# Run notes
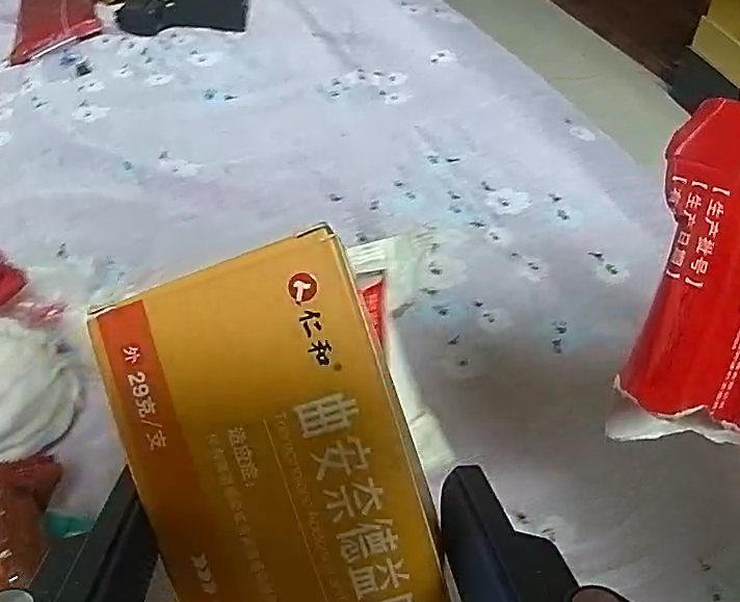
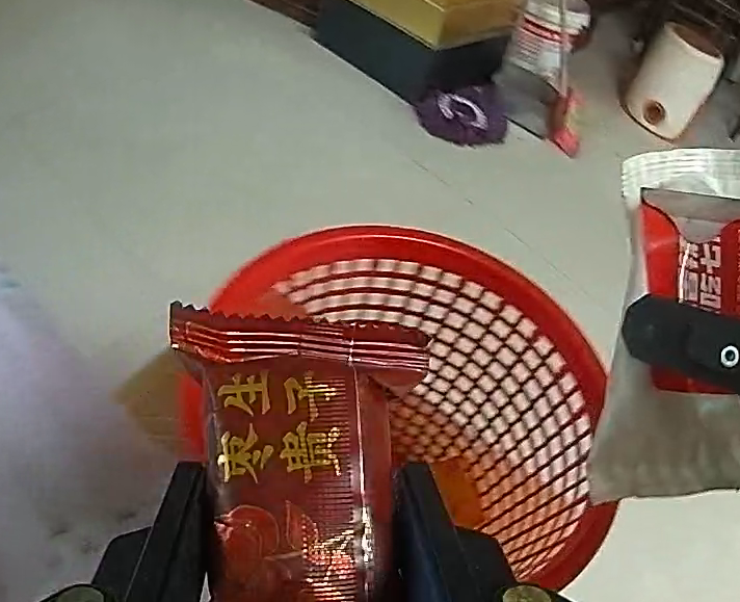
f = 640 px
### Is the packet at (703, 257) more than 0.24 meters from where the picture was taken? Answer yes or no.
no

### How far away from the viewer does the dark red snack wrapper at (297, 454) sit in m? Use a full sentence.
The image puts the dark red snack wrapper at (297, 454) at a depth of 0.102 meters.

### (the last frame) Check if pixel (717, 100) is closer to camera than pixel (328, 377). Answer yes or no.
no

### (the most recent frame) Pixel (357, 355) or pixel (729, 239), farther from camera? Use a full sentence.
Measured from the camera, the farther of pixel (357, 355) and pixel (729, 239) is pixel (729, 239).

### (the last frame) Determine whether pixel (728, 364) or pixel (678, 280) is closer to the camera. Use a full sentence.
Comparing how far pixel (728, 364) and pixel (678, 280) are from the camera, the nearer is pixel (728, 364).

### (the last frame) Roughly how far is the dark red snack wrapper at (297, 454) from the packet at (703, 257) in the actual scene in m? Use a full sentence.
Going straight from the dark red snack wrapper at (297, 454) to the packet at (703, 257) covers 0.139 meters.

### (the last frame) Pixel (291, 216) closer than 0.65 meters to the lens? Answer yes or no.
no

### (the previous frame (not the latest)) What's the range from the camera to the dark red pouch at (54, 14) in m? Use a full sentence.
From where the picture was taken, the dark red pouch at (54, 14) is about 0.477 meters away.

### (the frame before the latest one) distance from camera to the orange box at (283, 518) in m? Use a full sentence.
From the look of it, the orange box at (283, 518) is 0.097 meters from the camera.

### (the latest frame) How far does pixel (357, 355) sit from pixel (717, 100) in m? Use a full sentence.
The actual distance between pixel (717, 100) and pixel (357, 355) is close to 3.264 meters.

